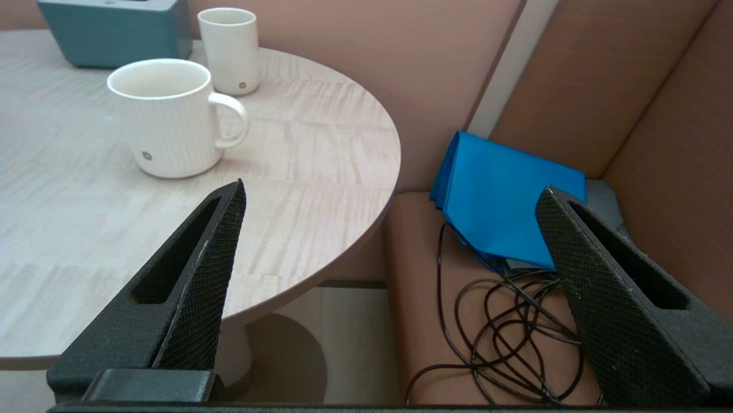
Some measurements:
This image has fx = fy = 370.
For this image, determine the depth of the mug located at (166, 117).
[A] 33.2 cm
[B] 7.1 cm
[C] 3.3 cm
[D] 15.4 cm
A
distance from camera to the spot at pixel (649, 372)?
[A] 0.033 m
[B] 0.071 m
B
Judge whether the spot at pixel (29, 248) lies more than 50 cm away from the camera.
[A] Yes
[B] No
B
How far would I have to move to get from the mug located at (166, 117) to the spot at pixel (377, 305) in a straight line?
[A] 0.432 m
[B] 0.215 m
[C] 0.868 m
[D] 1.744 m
C
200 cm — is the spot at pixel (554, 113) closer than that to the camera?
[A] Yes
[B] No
A
